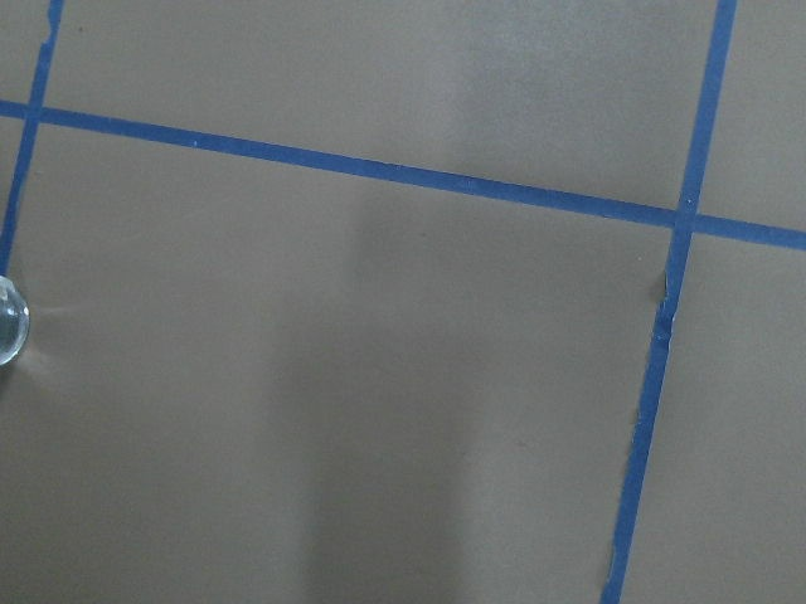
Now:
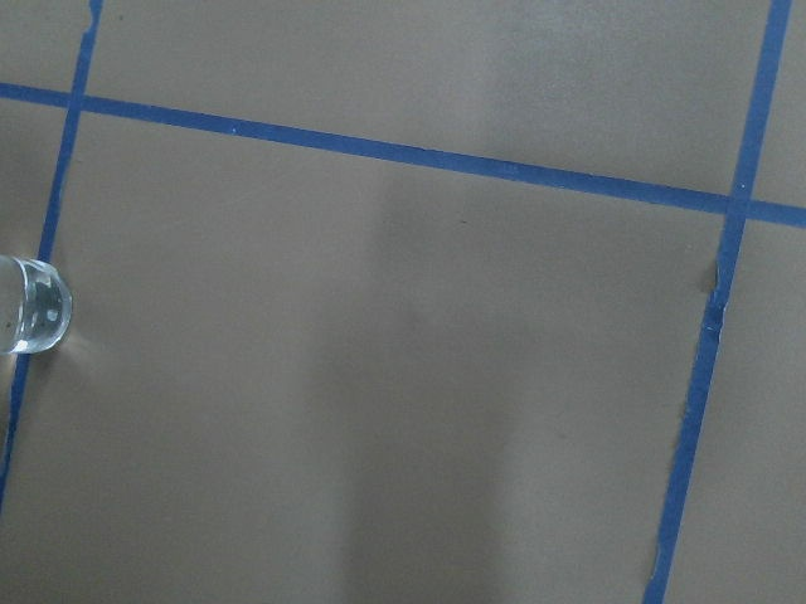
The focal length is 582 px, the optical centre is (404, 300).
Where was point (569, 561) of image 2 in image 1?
[529, 567]
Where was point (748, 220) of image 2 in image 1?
[694, 234]
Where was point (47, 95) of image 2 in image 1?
[4, 105]
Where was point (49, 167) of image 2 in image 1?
[6, 179]
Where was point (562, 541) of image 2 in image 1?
[521, 547]
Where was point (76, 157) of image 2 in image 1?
[33, 169]
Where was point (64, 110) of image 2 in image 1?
[22, 121]
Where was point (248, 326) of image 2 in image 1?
[210, 339]
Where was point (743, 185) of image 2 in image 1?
[690, 200]
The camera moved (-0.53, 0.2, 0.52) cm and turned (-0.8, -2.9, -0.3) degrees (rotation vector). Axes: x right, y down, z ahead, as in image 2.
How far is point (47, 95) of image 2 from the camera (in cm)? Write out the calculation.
In image 1: (4, 105)
Lens distortion: small
Without the rotation = (4, 105) rotated by (0.8, 2.9, 0.3) degrees = (45, 100)
Disparity in y = 100 - 95 = 5 px, too small to triangulate
Depth by eye ≈ 37.7 cm
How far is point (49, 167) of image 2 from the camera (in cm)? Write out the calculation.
In image 1: (6, 179)
Lens distortion: small
Without the rotation = (6, 179) rotated by (0.8, 2.9, 0.3) degrees = (47, 173)
Disparity in y = 173 - 167 = 6 px, too small to triangulate
Depth by eye ≈ 37.6 cm
